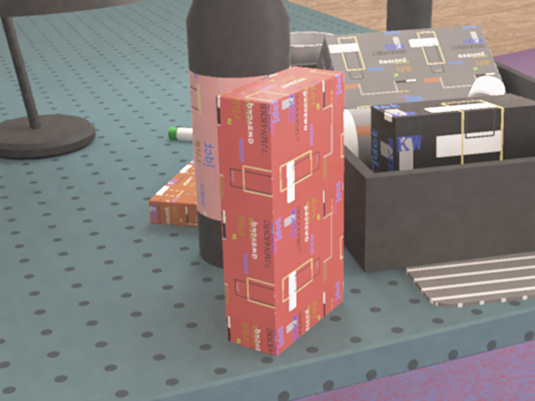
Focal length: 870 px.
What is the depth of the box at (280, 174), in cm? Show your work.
Actual size ≈ 17.8 cm
Edges: (280, 72), (280, 352)
Apparent size = 352 − 72 = 280 px
Depth = focal length × actual size ÷ apparent size = 870 × 17.8 ÷ 280 = 55.3 cm
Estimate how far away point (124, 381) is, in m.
0.529
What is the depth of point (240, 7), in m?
0.601
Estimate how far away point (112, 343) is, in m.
0.571
